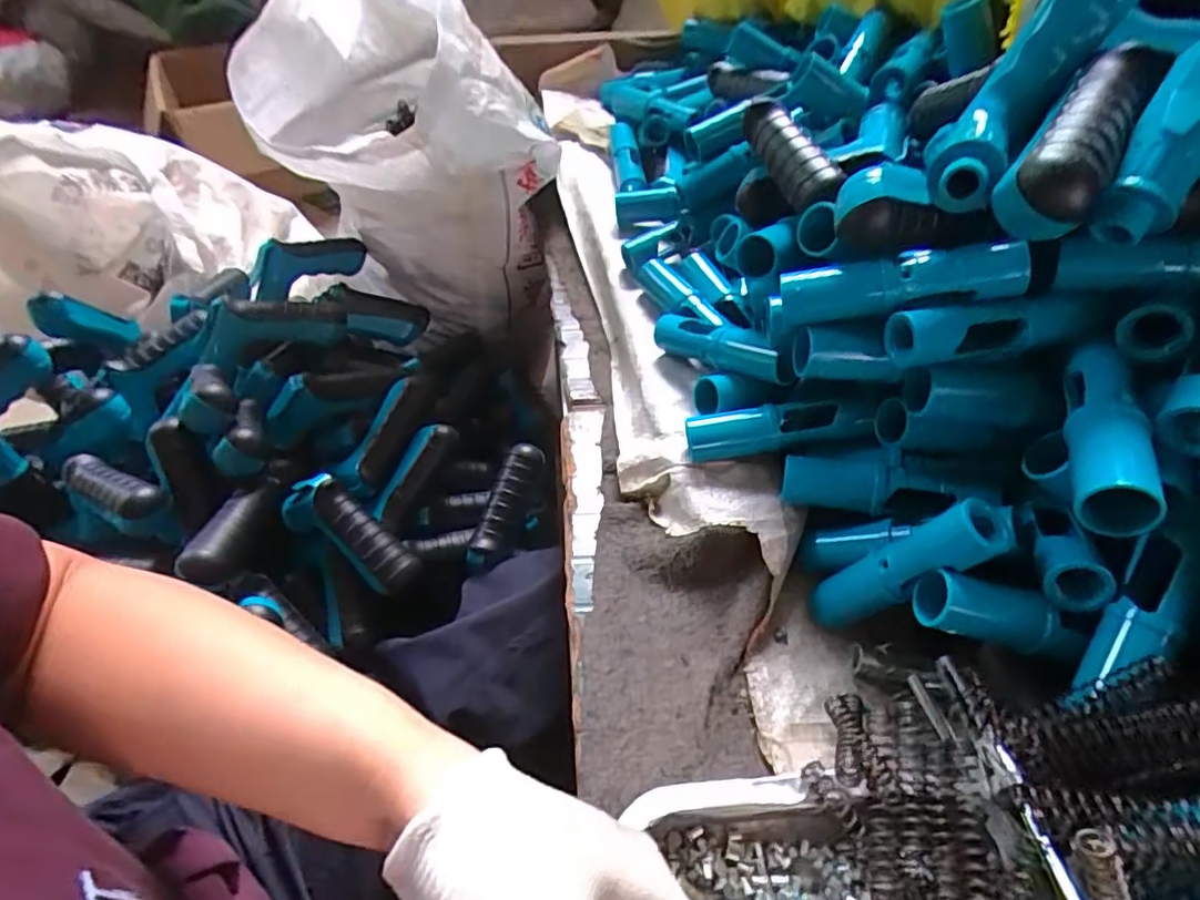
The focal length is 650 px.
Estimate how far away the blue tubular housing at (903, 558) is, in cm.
35.2
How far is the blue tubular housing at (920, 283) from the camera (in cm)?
34.8
